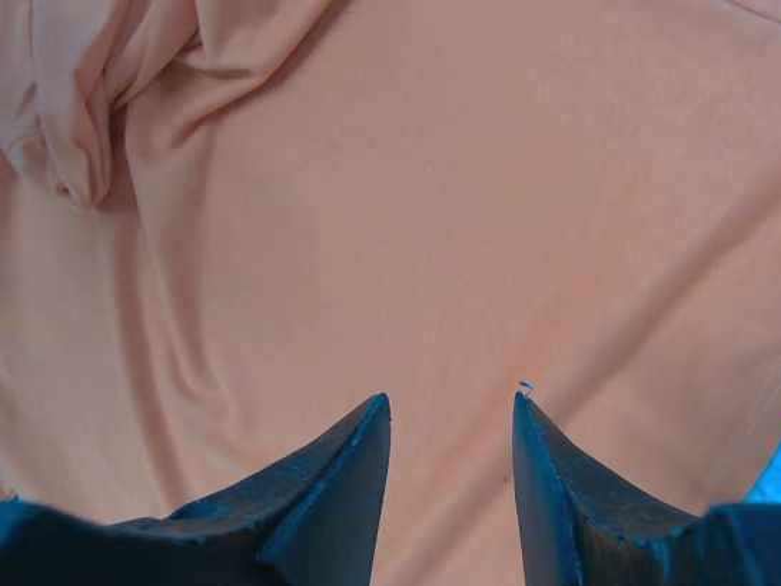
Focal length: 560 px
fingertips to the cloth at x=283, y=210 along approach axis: 15cm
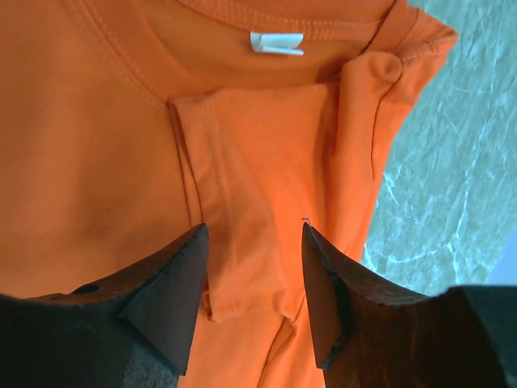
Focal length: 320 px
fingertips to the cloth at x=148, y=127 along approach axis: 5cm
